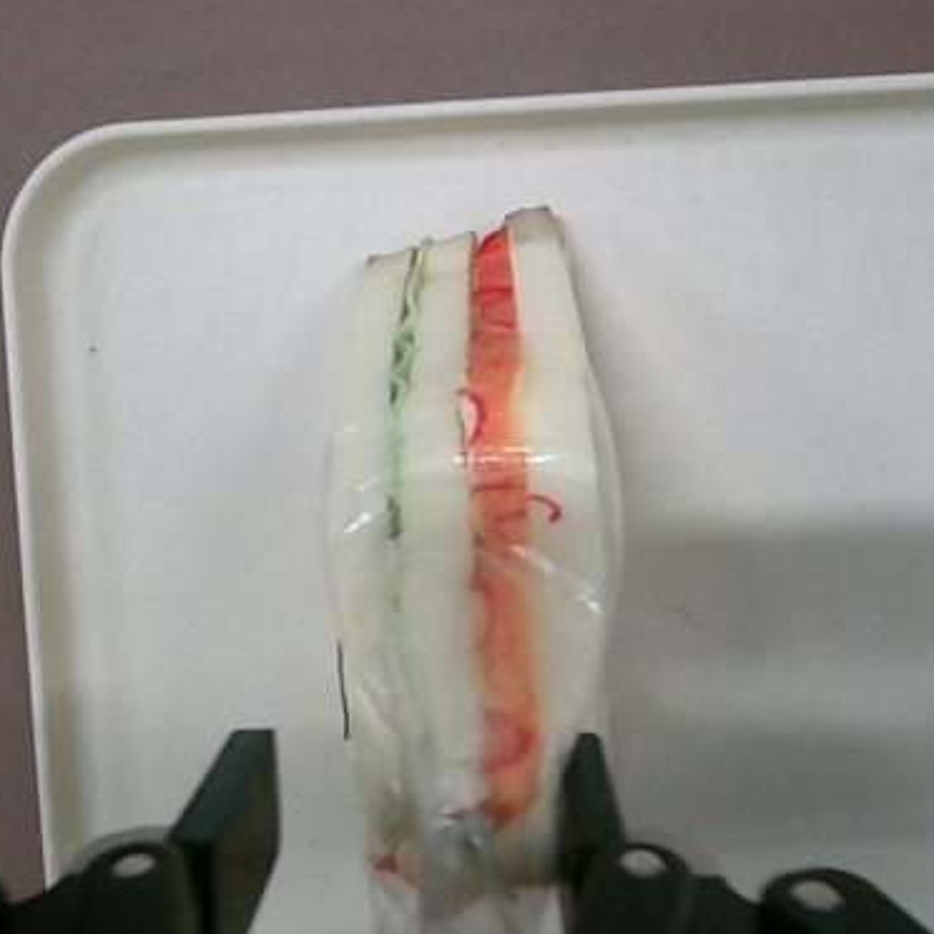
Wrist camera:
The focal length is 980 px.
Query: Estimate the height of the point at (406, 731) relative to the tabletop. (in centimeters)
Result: 9 cm
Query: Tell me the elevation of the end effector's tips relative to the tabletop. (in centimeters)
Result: 8 cm
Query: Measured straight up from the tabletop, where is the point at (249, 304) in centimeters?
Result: 0 cm
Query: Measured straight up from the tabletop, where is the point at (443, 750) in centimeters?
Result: 9 cm
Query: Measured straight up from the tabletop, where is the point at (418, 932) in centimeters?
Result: 9 cm
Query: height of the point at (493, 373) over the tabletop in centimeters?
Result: 5 cm
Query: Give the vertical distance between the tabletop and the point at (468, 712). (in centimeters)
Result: 9 cm
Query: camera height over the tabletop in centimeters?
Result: 23 cm
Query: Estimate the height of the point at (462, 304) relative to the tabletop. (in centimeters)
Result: 3 cm
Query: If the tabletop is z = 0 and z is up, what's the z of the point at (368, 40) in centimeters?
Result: 0 cm
